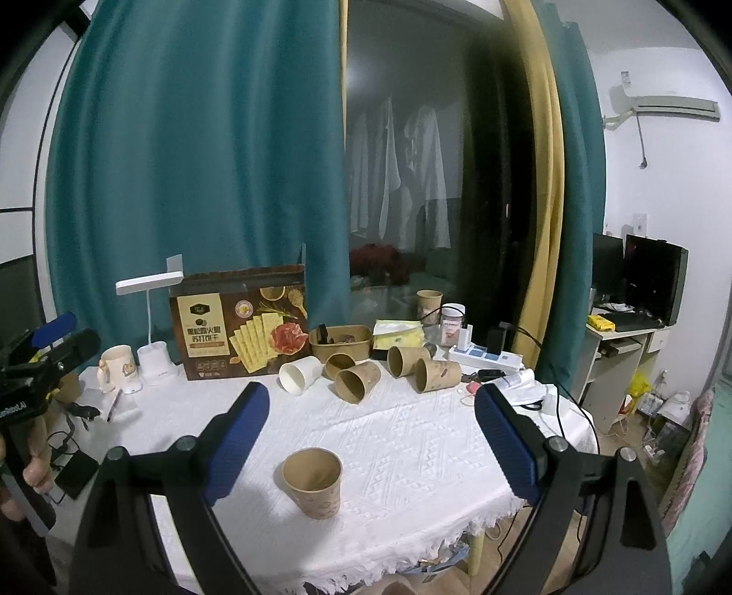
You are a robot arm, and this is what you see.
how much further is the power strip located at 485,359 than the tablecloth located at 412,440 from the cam ~7.1 in.
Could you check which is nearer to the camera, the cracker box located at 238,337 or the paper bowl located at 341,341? The cracker box.
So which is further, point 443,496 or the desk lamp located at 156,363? The desk lamp located at 156,363.
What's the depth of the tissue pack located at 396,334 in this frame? ~25.7 in.
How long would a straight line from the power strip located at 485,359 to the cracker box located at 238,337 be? ~22.5 in.
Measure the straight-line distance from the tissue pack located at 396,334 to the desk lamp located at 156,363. ~24.0 in.
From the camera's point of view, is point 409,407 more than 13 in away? Yes.
